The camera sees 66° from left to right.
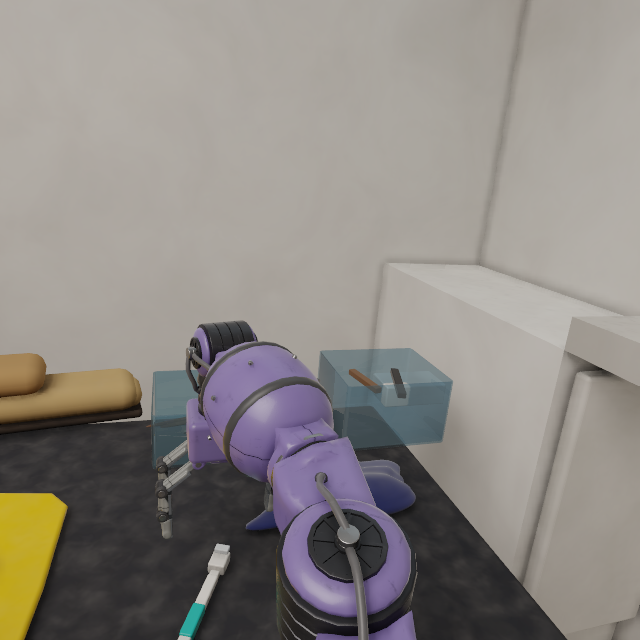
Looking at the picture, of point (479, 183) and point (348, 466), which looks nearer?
point (348, 466)

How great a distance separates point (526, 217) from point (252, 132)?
42.59 inches

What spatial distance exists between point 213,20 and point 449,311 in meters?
1.224

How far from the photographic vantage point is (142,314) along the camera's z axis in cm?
184.0

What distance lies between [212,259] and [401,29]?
108.7 cm

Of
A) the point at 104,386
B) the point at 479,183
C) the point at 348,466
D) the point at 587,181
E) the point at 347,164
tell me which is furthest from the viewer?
the point at 479,183

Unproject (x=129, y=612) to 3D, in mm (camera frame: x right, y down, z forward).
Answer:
(-260, 399, 674)

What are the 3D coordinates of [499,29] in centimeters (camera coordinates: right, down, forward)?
(69.1, -111.8, 190.2)

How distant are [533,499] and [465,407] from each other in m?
0.330

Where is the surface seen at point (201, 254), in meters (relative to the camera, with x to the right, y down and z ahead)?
(-0.440, -0.243, 1.835)

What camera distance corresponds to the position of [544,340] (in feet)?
3.907

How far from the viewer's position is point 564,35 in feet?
5.634

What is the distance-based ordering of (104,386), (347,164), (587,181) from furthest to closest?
(347,164)
(587,181)
(104,386)

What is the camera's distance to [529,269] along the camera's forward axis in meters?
1.892

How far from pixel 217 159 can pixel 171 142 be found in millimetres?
162

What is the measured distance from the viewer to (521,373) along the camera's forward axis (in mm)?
1269

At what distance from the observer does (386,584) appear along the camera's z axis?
1.039ft

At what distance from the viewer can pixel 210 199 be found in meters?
1.786

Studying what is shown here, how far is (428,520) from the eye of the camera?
90.7 centimetres

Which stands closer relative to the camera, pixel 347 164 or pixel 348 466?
pixel 348 466

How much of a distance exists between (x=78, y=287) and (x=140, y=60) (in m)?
0.788

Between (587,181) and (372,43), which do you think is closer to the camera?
(587,181)

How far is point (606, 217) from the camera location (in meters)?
1.560
